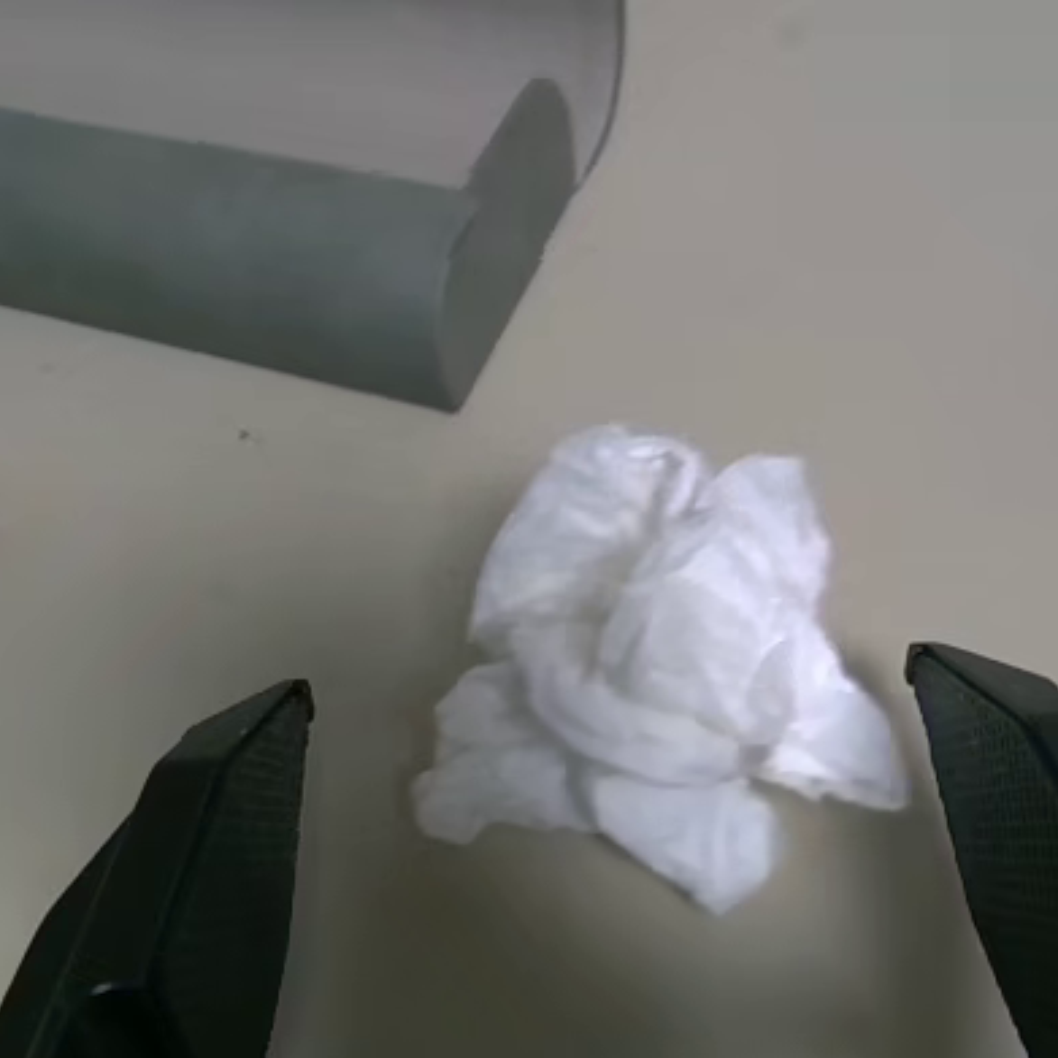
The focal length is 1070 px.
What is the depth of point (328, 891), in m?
0.132
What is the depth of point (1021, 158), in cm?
18.8
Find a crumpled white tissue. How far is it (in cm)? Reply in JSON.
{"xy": [648, 664], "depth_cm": 11.7}
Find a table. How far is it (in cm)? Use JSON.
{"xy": [975, 326], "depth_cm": 17.0}
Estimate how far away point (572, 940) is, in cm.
12.8
